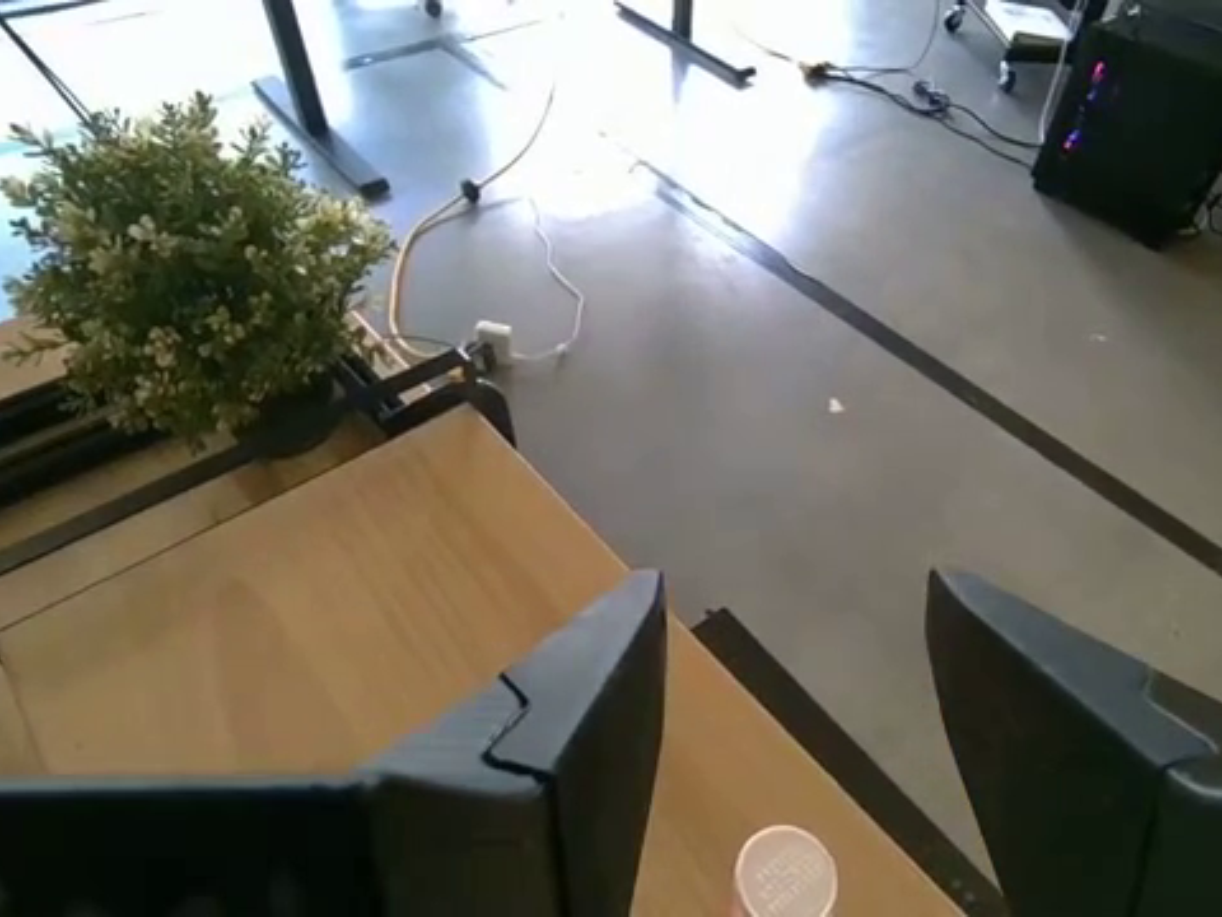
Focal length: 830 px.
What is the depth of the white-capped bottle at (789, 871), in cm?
21.2
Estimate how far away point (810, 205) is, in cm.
235.8
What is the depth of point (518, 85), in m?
2.648
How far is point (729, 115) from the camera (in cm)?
266.4
